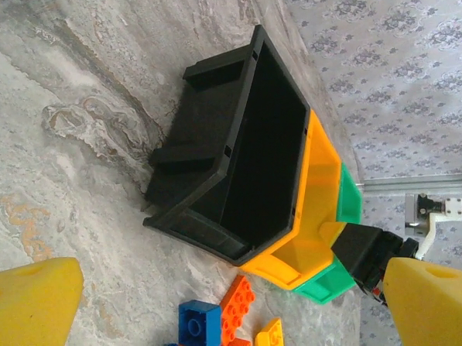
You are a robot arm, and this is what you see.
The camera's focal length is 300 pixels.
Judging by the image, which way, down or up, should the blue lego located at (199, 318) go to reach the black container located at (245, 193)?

up

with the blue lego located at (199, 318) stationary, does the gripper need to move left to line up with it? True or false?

True.

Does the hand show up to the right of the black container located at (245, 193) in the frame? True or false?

False.

